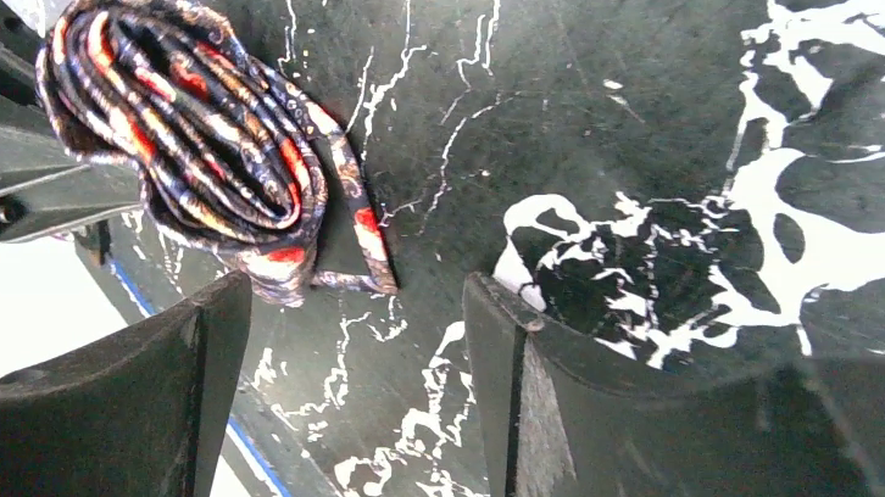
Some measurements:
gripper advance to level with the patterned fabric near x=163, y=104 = 4.4cm
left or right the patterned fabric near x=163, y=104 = Left
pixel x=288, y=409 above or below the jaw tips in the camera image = Below
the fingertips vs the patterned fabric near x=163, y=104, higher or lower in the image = Lower
